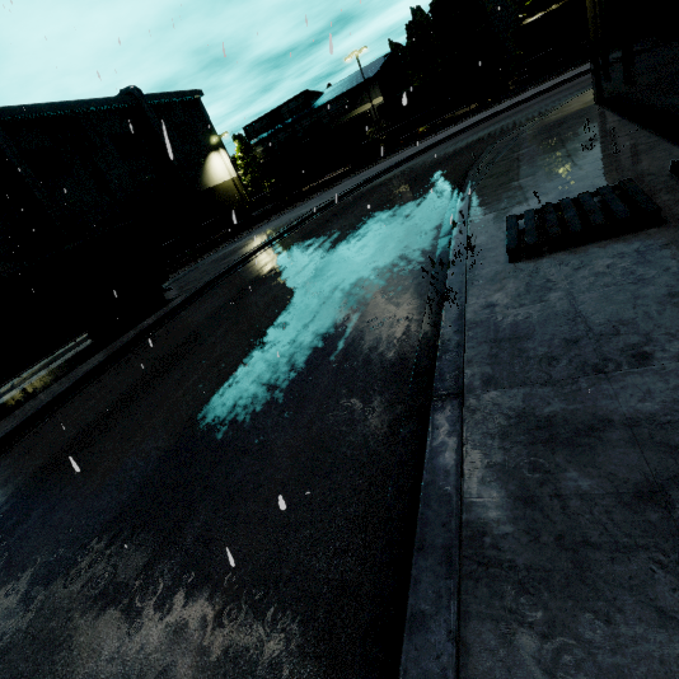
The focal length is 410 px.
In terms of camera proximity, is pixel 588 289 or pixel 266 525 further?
pixel 588 289

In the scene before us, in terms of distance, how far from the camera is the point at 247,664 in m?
2.92

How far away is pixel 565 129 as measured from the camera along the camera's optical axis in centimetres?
1497

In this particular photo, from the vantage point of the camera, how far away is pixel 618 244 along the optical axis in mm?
5983

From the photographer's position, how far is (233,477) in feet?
16.7

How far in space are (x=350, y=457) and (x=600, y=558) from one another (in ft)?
8.35

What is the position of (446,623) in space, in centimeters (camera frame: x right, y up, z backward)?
(65, -174, -244)

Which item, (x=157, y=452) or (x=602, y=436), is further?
(x=157, y=452)

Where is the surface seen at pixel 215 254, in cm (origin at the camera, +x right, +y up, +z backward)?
(-893, 596, -2888)

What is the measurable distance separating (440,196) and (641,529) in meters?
14.1

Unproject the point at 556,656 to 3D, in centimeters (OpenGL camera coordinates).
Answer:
(114, -169, -214)

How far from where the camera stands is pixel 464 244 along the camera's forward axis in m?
8.52

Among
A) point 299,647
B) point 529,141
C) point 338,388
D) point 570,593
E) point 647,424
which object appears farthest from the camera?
point 529,141

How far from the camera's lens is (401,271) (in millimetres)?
9603

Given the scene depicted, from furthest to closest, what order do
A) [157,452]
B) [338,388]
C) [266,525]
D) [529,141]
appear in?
[529,141]
[157,452]
[338,388]
[266,525]

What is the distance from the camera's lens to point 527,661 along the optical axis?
2165 mm

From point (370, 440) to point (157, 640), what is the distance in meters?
2.81

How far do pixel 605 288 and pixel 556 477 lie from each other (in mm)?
3048

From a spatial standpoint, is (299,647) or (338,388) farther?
(338,388)

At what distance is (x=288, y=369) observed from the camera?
7329mm

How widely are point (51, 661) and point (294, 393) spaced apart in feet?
13.6

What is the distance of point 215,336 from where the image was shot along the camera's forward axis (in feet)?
36.5

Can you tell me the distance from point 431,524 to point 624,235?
17.6ft
